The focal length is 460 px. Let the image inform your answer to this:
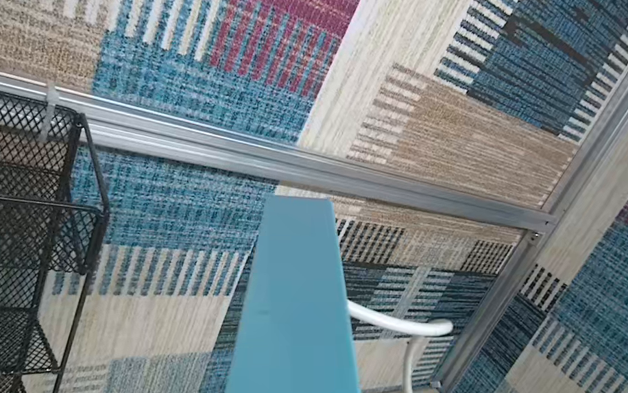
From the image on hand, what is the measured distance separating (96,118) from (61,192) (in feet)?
0.198

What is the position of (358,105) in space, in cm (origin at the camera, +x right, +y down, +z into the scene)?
(4.7, -9.1, 50.5)

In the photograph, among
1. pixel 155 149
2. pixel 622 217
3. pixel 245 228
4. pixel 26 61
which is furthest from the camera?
pixel 622 217

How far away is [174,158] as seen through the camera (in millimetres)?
398

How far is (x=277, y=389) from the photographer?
9.7 centimetres

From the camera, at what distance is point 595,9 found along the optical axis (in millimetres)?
645

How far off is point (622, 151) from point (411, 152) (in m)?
0.425

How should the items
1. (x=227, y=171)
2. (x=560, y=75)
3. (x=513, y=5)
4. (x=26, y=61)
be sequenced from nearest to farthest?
(x=26, y=61) < (x=227, y=171) < (x=513, y=5) < (x=560, y=75)

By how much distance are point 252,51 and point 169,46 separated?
0.240 ft

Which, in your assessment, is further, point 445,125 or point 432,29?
point 445,125

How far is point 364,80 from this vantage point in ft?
1.611

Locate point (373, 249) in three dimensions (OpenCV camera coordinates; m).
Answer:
(0.082, 0.072, 0.653)

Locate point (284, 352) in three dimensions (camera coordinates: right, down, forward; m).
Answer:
(-0.007, 0.034, 0.107)

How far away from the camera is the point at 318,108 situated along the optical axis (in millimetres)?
478

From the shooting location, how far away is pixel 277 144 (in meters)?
0.468

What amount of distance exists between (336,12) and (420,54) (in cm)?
12.7

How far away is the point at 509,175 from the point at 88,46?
619mm

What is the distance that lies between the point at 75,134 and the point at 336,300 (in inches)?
11.11

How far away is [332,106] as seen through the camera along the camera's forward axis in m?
0.486

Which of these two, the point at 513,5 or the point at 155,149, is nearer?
the point at 155,149

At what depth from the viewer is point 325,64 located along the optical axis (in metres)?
0.457

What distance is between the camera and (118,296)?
45.8cm

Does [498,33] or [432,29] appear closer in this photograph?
[432,29]
